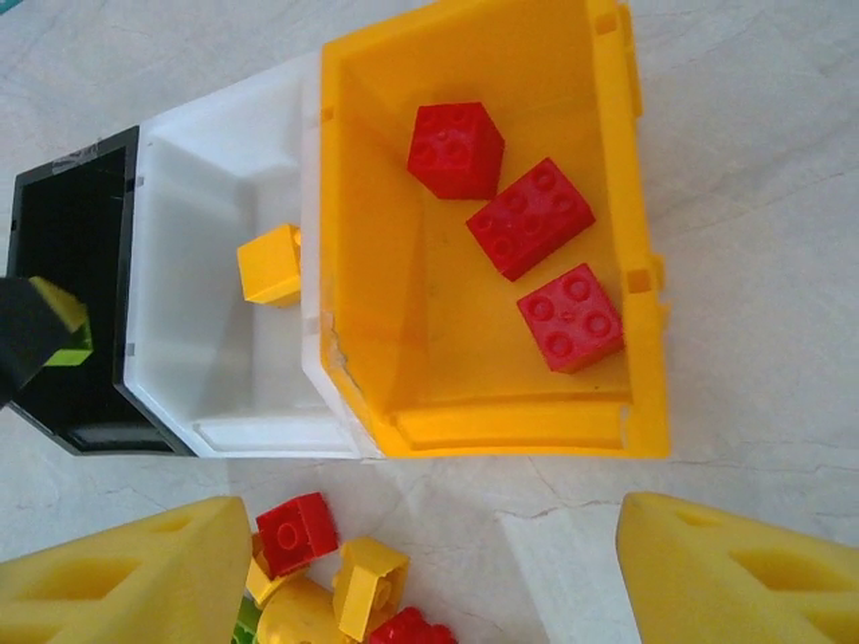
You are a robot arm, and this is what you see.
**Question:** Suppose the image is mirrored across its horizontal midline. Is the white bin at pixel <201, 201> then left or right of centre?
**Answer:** left

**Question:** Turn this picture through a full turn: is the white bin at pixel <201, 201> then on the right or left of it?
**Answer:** left

